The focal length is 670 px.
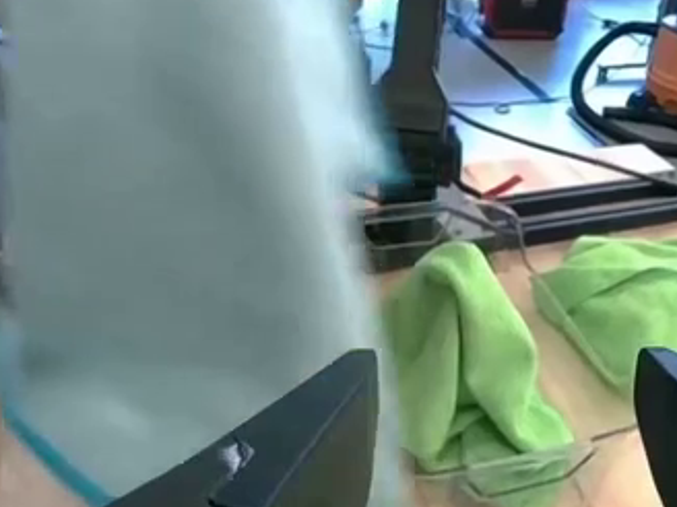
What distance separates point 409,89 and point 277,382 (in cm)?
40.5

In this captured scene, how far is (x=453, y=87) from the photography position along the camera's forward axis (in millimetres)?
3291

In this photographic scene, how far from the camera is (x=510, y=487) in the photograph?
0.36 m

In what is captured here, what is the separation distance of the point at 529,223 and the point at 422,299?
29.8cm

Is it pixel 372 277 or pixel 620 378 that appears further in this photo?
pixel 372 277

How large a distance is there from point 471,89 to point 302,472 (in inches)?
132.56

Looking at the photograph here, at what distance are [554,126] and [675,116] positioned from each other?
1.919ft

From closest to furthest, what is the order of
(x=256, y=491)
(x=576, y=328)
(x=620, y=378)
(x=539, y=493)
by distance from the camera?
1. (x=256, y=491)
2. (x=539, y=493)
3. (x=620, y=378)
4. (x=576, y=328)

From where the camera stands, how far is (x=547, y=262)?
0.65 metres

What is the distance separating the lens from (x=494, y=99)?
3168 millimetres

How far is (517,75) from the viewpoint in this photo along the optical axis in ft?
11.27

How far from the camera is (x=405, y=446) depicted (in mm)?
444

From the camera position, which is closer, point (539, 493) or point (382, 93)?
point (539, 493)

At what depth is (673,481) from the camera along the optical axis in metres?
0.09

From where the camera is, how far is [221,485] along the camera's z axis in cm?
6.5

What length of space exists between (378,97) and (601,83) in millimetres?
3155

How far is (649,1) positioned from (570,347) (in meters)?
4.60

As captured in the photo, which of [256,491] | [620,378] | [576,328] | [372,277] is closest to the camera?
[256,491]

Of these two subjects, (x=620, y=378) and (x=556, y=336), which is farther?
(x=556, y=336)

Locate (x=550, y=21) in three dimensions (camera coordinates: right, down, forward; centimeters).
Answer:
(124.6, -137.7, 384.8)

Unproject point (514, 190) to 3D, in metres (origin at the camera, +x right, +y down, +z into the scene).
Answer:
(0.201, -0.072, 0.749)

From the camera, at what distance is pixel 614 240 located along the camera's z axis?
67.4cm

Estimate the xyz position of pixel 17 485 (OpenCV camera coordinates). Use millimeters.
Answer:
(-198, 147, 459)
